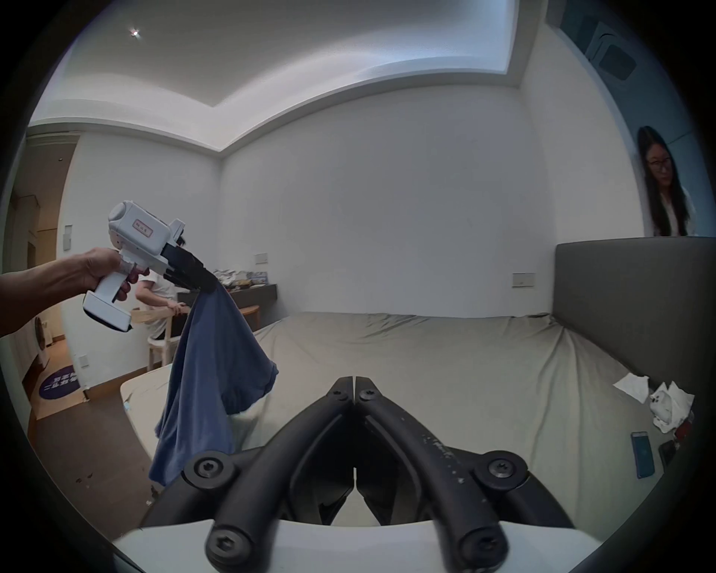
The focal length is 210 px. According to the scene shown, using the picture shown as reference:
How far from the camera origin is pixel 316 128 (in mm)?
1535

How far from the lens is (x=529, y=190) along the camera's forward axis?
1.050 m

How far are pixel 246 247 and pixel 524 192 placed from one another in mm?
2460

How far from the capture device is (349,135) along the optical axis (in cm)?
144.4

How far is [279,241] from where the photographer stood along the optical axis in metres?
1.793

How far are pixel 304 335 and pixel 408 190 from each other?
1177mm

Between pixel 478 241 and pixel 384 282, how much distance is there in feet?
2.357

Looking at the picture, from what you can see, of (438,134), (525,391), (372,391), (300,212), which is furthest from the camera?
(300,212)

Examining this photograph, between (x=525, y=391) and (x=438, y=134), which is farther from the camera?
(x=438, y=134)

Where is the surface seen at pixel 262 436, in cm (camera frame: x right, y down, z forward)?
(-24.1, 37.7, 41.2)

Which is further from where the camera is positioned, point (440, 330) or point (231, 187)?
point (231, 187)

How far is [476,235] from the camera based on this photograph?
1245mm

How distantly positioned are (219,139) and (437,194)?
8.231 ft

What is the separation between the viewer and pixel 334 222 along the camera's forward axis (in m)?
1.586

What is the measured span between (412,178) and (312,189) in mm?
809

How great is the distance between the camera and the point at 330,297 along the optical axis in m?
1.682

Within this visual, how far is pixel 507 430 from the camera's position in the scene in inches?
14.03

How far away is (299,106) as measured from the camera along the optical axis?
142.6 cm

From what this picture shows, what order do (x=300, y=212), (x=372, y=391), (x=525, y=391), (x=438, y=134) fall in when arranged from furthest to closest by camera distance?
1. (x=300, y=212)
2. (x=438, y=134)
3. (x=525, y=391)
4. (x=372, y=391)

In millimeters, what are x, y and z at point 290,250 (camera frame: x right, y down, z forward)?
(-588, -322, 1762)

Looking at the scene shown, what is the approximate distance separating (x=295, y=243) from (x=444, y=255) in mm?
1198

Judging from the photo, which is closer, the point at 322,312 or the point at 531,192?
the point at 531,192

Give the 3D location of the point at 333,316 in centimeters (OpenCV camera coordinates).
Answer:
(-19.0, 22.2, 158.2)
